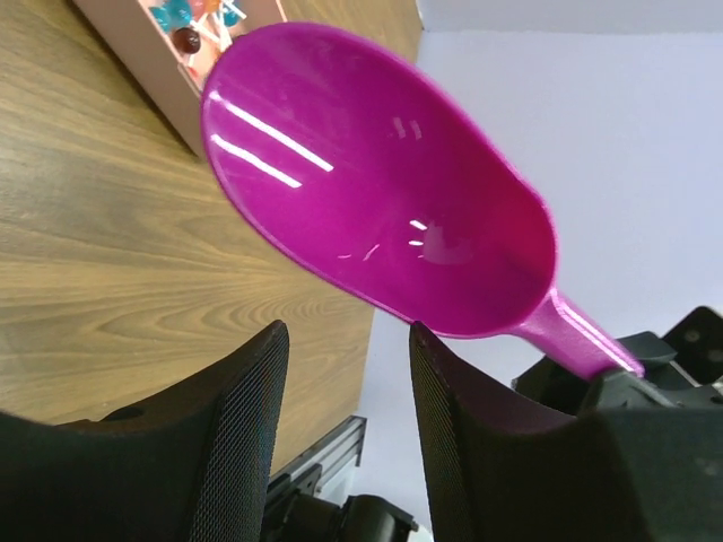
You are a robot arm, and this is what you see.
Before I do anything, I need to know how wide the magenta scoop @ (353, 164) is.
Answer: 5.7 cm
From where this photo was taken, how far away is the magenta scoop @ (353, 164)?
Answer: 12.3 cm
